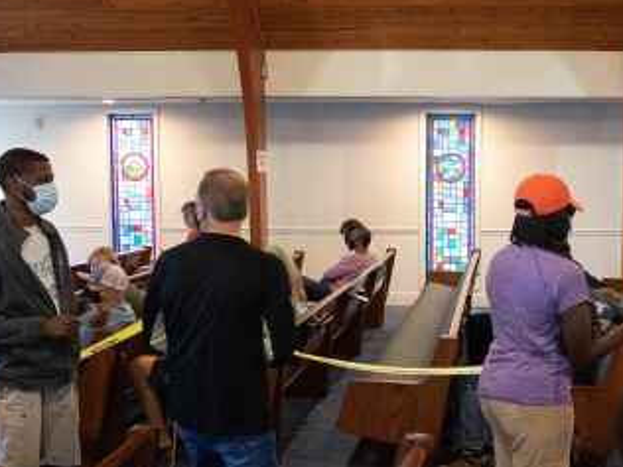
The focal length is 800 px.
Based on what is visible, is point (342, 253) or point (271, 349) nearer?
point (271, 349)

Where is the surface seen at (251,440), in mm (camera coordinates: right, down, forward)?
(-163, 643, 2596)

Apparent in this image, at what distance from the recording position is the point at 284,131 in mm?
9433

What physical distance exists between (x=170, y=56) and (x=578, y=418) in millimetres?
6040

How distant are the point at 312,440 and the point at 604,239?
527 centimetres

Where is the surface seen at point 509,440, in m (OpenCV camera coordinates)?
(0.59, 0.61, 2.29)

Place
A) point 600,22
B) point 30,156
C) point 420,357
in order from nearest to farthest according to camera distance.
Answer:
point 30,156, point 420,357, point 600,22

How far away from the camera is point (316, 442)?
15.4 ft

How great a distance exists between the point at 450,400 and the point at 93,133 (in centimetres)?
694

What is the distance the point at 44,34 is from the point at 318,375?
500 cm

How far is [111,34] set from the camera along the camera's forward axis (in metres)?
8.44

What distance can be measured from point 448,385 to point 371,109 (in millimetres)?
5847

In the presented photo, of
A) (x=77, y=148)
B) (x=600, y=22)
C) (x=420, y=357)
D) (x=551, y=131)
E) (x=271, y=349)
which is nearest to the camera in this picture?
(x=271, y=349)

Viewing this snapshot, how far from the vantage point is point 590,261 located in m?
8.79

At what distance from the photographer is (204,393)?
2544 mm

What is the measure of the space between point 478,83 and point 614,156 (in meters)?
2.02

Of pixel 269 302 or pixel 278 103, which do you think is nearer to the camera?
pixel 269 302

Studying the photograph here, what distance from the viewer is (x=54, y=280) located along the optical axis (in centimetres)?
328

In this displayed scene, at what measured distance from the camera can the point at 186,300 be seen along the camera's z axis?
2.55m

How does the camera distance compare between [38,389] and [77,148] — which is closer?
[38,389]

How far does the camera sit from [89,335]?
4.83 meters

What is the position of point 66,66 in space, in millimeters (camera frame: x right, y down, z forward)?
(-2339, -1686, 8763)

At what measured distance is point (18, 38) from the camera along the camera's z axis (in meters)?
8.72
